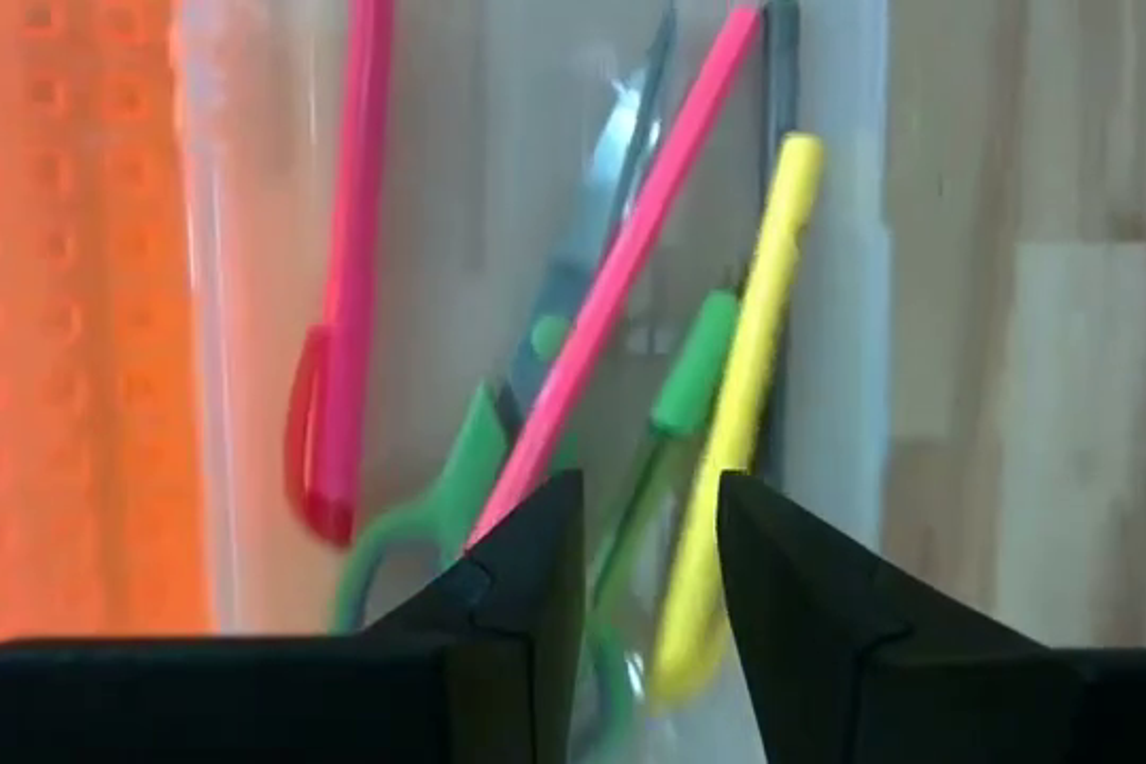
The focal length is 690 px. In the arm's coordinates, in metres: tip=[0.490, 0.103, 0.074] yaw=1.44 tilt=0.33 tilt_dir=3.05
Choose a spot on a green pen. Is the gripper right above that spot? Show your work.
Green pen: pixel (684, 383)
Spot straight below the gripper: (646, 465)
Error right in the picture ~ 0.009 m
Error up in the picture ~ 0.019 m
Picture right, in the arm's axes = (cos(yaw), sin(yaw)) = (cos(1.44), sin(1.44)) = (0.130, 0.991)
Picture up, in the arm's axes = (-sin(yaw), cos(yaw)) = (-0.991, 0.130)
Move = error right * picture right + error up * picture up = 0.009 * (0.130, 0.991) + 0.019 * (-0.991, 0.130) = (-0.018, 0.011) m
Goal = tip + move = (0.490, 0.103) + (-0.018, 0.011) = (0.472, 0.114) m
Length of the move = sqrt((-0.018)**2 + 0.011**2) = 0.021 m
Lined up (within 0.02 m)? 0.021 >= 0.02, so no
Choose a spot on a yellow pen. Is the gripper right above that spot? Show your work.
Yellow pen: pixel (748, 351)
Spot straight below the gripper: (646, 465)
Error right in the picture ~ 0.023 m
Error up in the picture ~ 0.026 m
Picture right, in the arm's axes = (cos(yaw), sin(yaw)) = (cos(1.44), sin(1.44)) = (0.130, 0.991)
Picture up, in the arm's axes = (-sin(yaw), cos(yaw)) = (-0.991, 0.130)
Move = error right * picture right + error up * picture up = 0.023 * (0.130, 0.991) + 0.026 * (-0.991, 0.130) = (-0.023, 0.026) m
Goal = tip + move = (0.490, 0.103) + (-0.023, 0.026) = (0.467, 0.129) m
Length of the move = sqrt((-0.023)**2 + 0.026**2) = 0.035 m
Lined up (within 0.02 m)? 0.035 >= 0.02, so no
